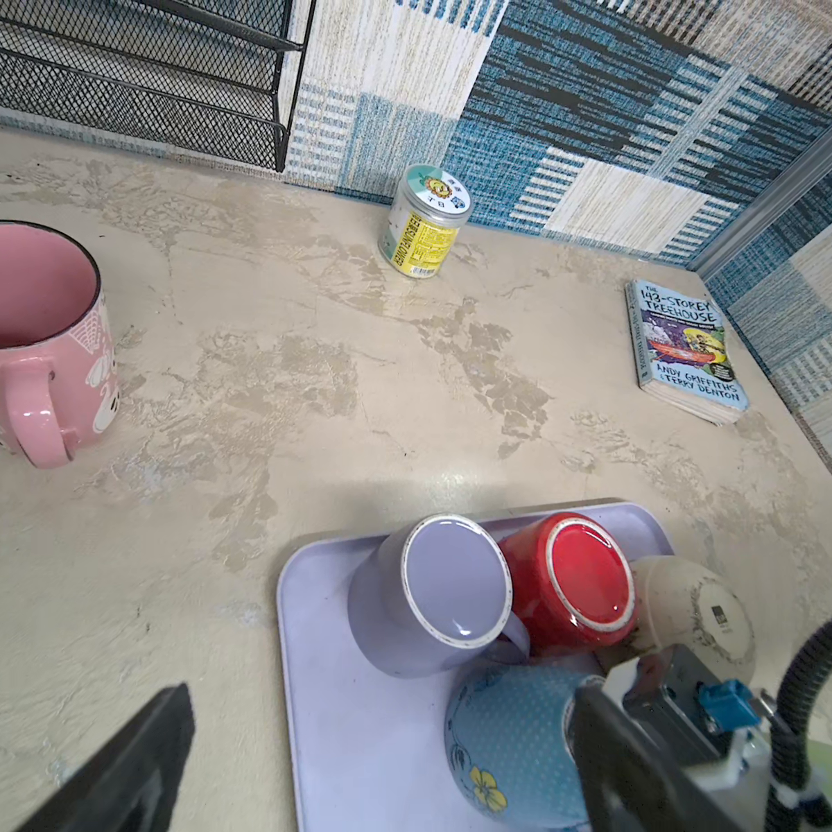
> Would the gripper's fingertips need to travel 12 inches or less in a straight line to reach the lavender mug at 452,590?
Yes.
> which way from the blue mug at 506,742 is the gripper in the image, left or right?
Left.
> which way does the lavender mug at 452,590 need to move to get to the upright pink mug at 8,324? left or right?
Left.
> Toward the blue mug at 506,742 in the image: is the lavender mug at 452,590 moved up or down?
Down.
